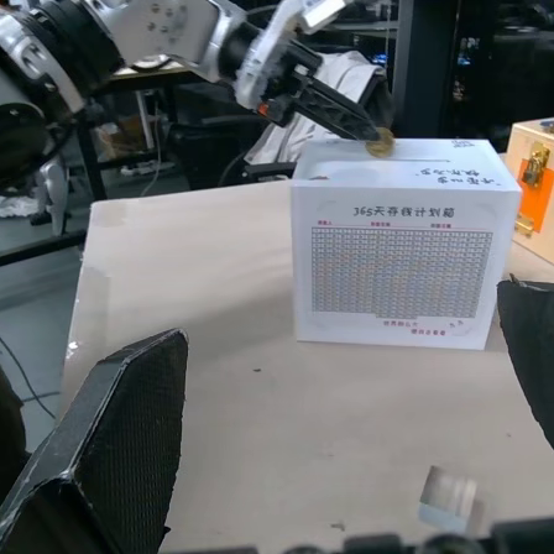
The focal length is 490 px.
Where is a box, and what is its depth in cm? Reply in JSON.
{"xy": [402, 235], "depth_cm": 36.0}
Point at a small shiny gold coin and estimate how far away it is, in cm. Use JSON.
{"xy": [380, 149], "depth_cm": 41.0}
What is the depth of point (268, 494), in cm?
29.9
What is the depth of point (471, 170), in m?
0.36
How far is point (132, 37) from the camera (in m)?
0.35
